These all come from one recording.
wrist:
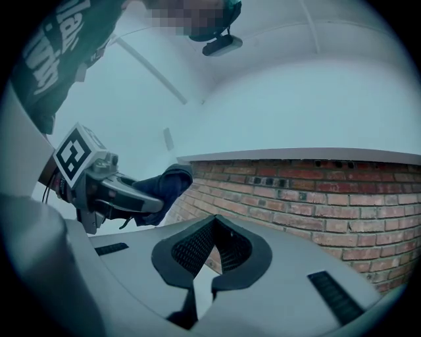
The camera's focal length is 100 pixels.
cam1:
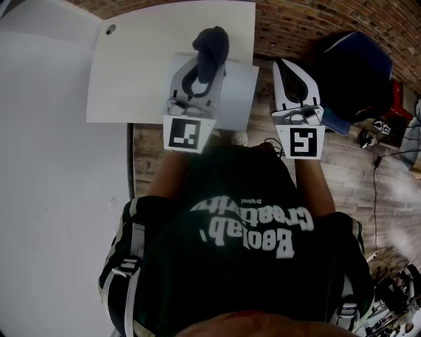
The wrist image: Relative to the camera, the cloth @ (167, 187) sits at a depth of 15.2 centimetres.
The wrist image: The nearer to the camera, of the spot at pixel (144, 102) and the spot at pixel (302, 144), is the spot at pixel (302, 144).
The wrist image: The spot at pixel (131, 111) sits 72.7 centimetres from the camera.
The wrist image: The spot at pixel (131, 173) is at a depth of 73.9 centimetres.
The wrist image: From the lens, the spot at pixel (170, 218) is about 81.1 centimetres away.
